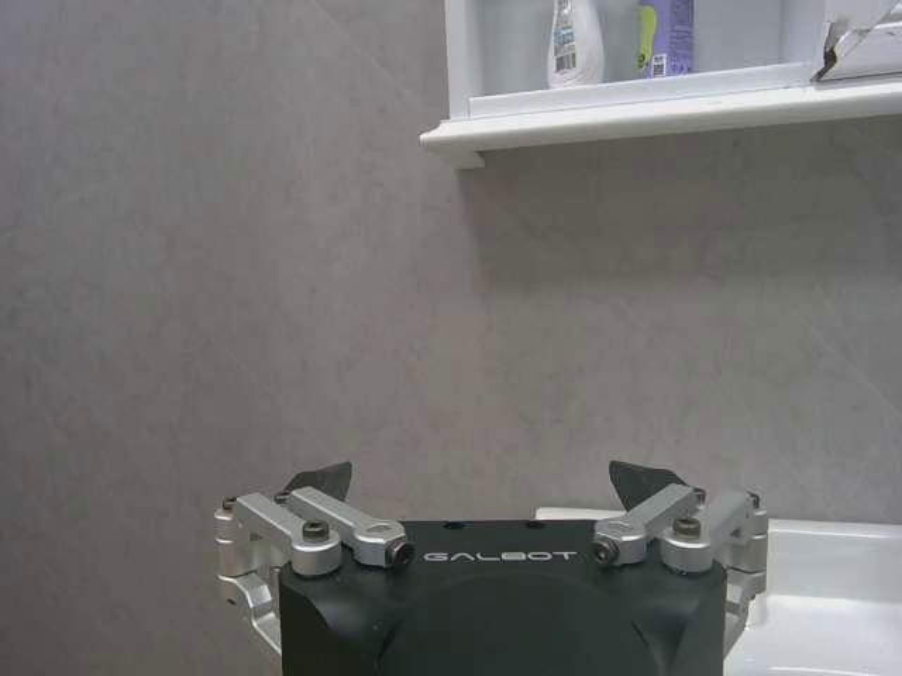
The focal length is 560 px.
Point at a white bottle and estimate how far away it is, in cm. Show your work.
Pixel: (578, 48)
Edge pixels: (550, 43), (602, 43)
Apparent size = 602 - 550 = 52 px
True size: about 4.2 cm
Distance from the camera = focal length * true size / apparent size = 560 * 4.2 / 52 = 45.2 cm
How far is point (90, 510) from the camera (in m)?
0.759
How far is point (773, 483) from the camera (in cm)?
55.0
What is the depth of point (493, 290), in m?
0.585
